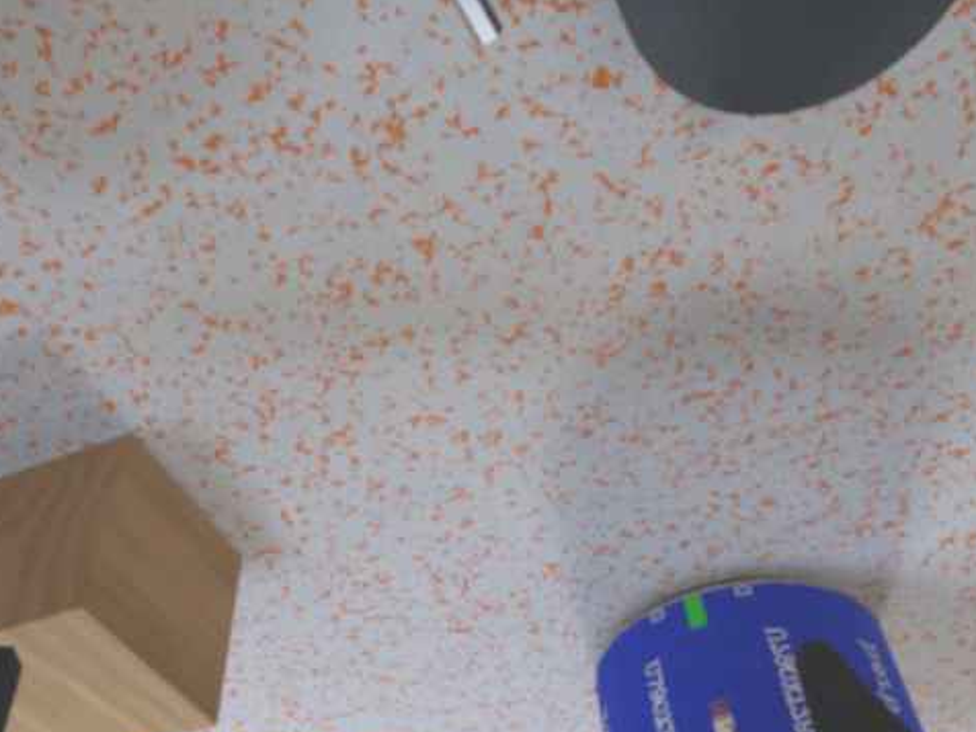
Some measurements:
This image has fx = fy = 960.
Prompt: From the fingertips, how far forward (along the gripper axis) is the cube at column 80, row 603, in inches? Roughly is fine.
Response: Around 1 in to go.

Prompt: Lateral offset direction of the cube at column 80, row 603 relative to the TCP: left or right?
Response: Left, I think.

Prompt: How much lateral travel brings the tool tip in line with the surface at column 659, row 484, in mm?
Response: From here, 48 mm to the right.

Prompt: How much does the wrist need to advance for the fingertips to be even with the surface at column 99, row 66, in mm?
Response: Approximately 60 mm.

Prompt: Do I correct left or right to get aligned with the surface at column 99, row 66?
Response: Looks like left.

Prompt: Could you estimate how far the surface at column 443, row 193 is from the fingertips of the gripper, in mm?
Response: Close to 68 mm.

